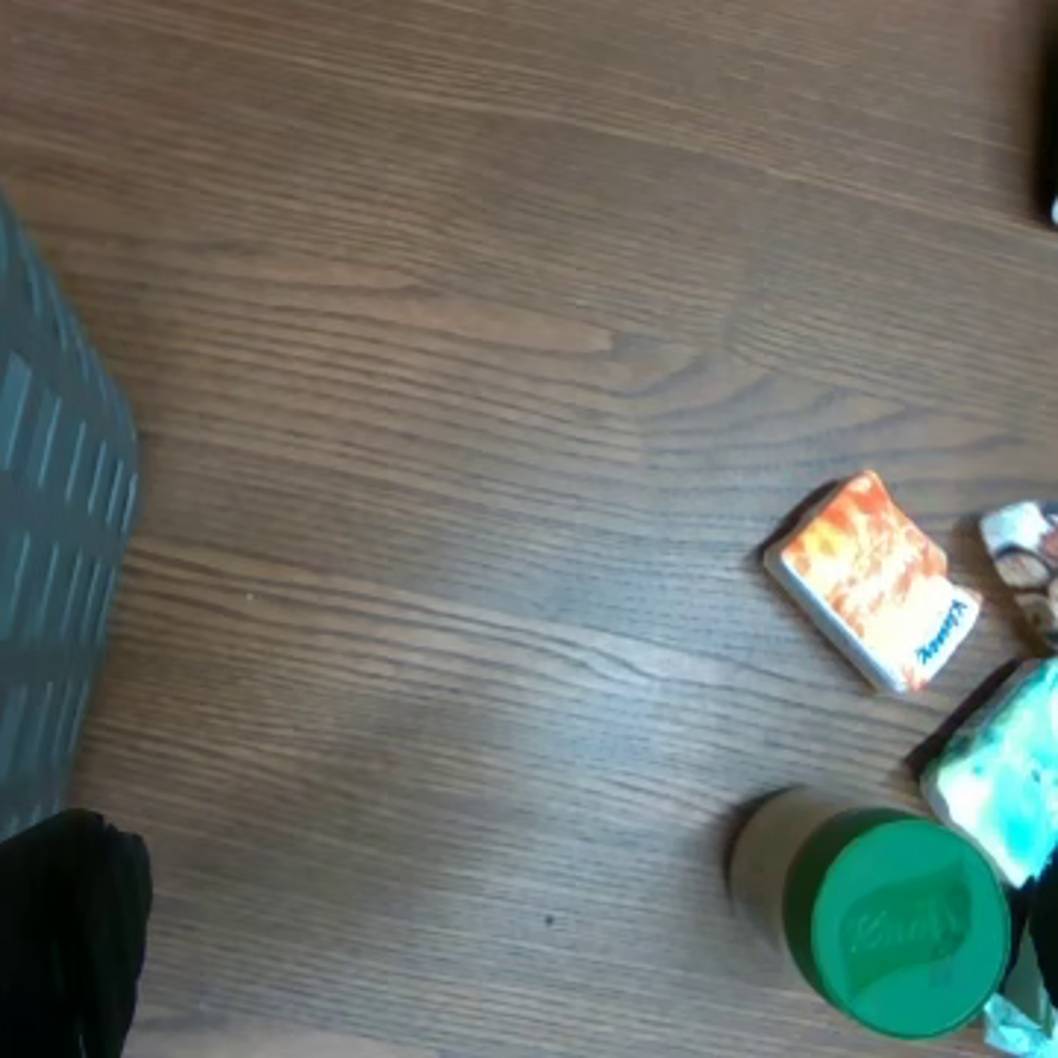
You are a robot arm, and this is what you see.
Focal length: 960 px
need width of the packet at pixel (859, 568)
[millimeters] Just the number. 76
How much distance separates the camera from the packet at pixel (859, 568) in millimeters? Just the number. 365
